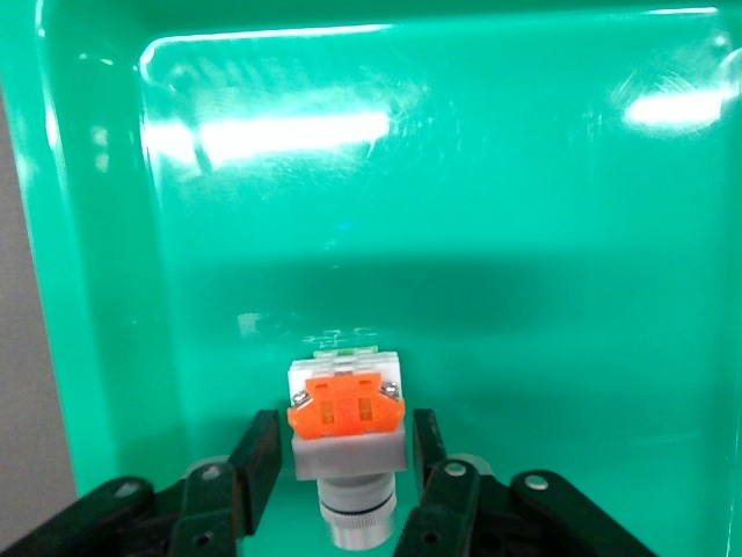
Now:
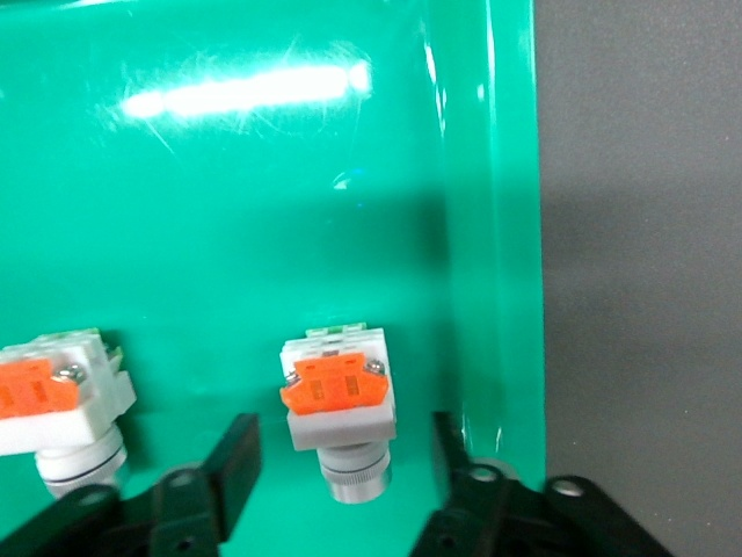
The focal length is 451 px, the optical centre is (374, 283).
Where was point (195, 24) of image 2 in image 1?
[541, 55]
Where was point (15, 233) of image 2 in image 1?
[312, 244]
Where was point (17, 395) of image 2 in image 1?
[335, 416]
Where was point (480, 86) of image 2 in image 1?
out of view
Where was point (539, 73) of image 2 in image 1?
out of view
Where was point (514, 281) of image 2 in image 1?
out of view
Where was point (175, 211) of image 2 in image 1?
[483, 232]
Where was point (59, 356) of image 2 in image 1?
[375, 376]
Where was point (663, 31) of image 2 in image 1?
out of view
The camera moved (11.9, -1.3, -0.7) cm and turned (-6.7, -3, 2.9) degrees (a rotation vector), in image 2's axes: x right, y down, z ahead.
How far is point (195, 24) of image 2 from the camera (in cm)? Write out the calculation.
Match in image 1: (541, 55)
Lens distortion: small
Without the rotation = (541, 55) rotated by (6.7, 3, -2.9) degrees = (567, -32)
Parallax in x = 567 − 195 = 372 px
Pixels from centre = 567 − 374 = 193 px
Depth = (focal length × move right − pixels from centre × move ahead) / parallax = (451 × 11.9 − 193 × (-0.7)) / 372 = (5366.9 − (-135.1)) / 372 = 5502 / 372 = 14.8 cm
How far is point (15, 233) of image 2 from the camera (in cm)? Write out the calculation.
Match in image 1: (312, 244)
Lens distortion: small
Without the rotation = (312, 244) rotated by (6.7, 3, -2.9) degrees = (332, 193)
Parallax in x = 332 − 15 = 317 px
Pixels from centre = 332 − 374 = -42 px
Depth = (focal length × move right − pixels from centre × move ahead) / parallax = (451 × 11.9 − (-42) × (-0.7)) / 317 = (5366.9 − 29.4) / 317 = 5337.5 / 317 = 16.8 cm
